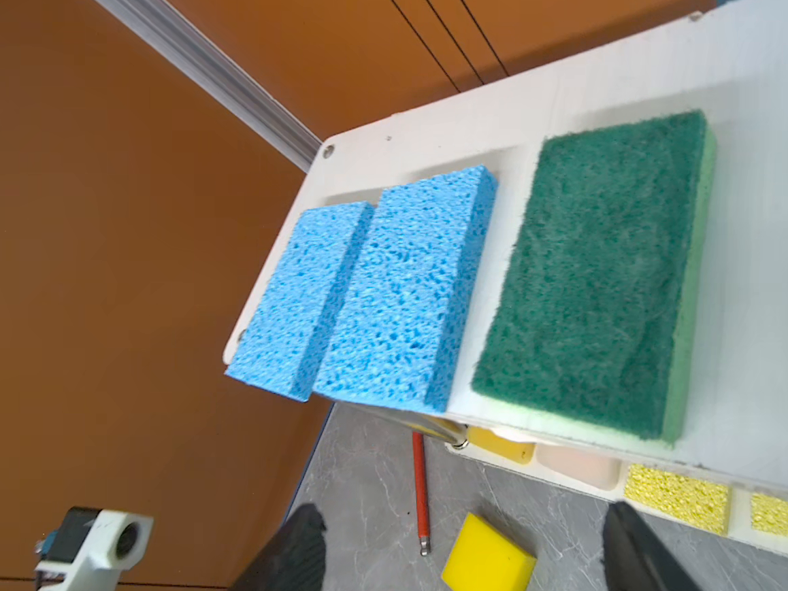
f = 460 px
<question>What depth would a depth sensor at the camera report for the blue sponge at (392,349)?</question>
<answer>approx. 217 mm</answer>
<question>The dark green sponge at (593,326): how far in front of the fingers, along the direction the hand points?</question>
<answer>approx. 71 mm</answer>
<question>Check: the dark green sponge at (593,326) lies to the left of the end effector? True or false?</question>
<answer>false</answer>
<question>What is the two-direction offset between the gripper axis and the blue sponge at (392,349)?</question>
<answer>30 mm to the left, 44 mm down</answer>
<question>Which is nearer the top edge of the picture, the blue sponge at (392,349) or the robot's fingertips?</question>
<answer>the blue sponge at (392,349)</answer>
